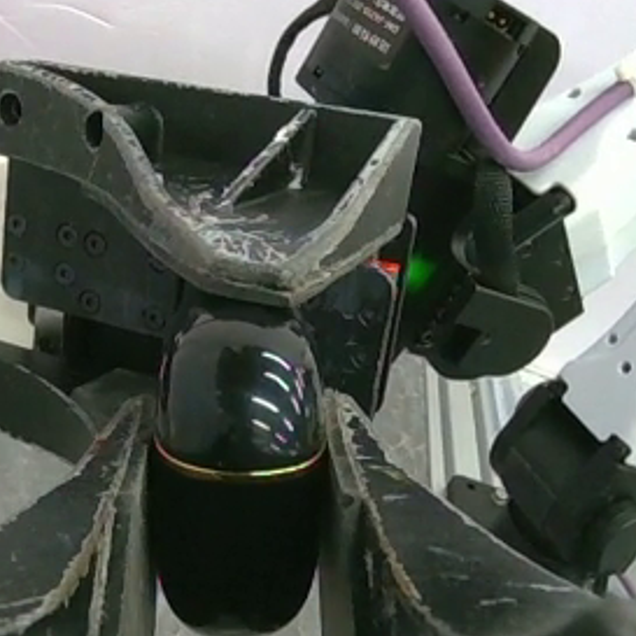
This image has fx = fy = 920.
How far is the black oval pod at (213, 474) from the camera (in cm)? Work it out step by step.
True size ≈ 2.3 cm
Edges: (150, 474), (327, 474)
Size in pixels = 327 − 150 = 177 px
Depth = focal length × true size ÷ size in pixels = 920 × 2.3 ÷ 177 = 12.0 cm
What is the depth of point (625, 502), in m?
0.467
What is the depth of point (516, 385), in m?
0.793
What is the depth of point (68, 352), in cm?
23.8
